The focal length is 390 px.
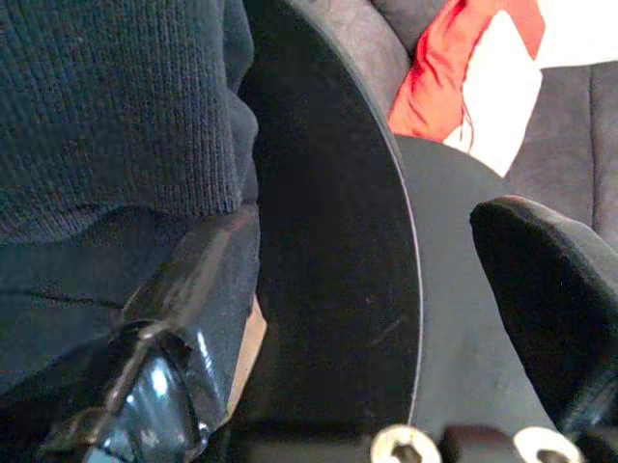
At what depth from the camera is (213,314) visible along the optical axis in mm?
65

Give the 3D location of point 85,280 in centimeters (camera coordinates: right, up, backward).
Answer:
(-5.8, -1.4, -10.3)

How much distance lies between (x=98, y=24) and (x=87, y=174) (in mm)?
29

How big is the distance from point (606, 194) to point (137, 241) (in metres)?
1.115

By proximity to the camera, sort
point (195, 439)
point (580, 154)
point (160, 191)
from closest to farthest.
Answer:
point (195, 439)
point (160, 191)
point (580, 154)

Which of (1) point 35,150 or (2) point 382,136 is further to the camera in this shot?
(2) point 382,136

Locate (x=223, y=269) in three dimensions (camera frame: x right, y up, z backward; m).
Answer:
(-0.015, -0.008, -0.072)

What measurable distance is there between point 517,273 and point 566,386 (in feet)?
0.080

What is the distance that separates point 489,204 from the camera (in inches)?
3.80

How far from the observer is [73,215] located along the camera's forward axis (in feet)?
0.293

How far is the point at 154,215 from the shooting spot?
9.9 cm

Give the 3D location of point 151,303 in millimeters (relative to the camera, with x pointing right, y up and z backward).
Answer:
(-24, -12, -61)

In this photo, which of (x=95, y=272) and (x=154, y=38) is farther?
(x=95, y=272)

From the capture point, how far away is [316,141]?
10.75 inches

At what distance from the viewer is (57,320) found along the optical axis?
0.103 meters

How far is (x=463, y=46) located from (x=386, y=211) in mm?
699

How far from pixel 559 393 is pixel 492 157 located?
0.896m

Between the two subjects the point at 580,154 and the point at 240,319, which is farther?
the point at 580,154

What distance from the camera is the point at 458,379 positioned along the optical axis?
0.925ft

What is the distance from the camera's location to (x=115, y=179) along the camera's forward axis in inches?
3.30

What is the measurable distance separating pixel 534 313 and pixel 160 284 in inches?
2.74

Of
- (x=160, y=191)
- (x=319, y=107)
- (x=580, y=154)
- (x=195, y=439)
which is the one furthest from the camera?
(x=580, y=154)

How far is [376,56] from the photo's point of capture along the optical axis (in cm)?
80.2
